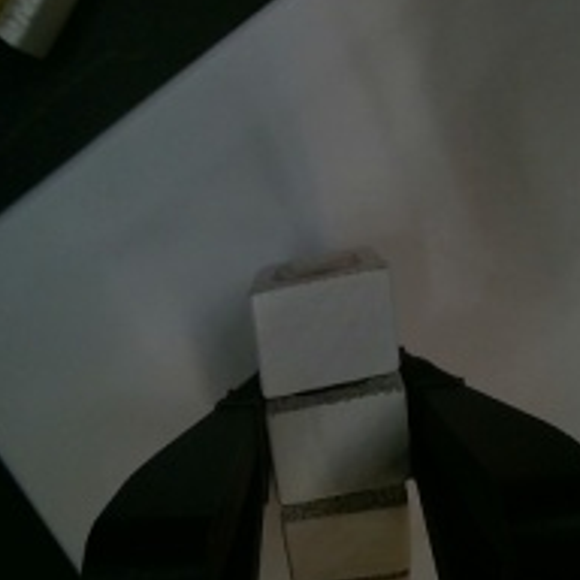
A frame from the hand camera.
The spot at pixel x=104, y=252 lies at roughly 158 mm from the camera.
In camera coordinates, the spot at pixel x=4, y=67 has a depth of 147 mm.
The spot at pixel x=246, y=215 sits 157 mm from the camera.
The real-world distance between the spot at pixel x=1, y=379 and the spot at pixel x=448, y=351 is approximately 154 mm.
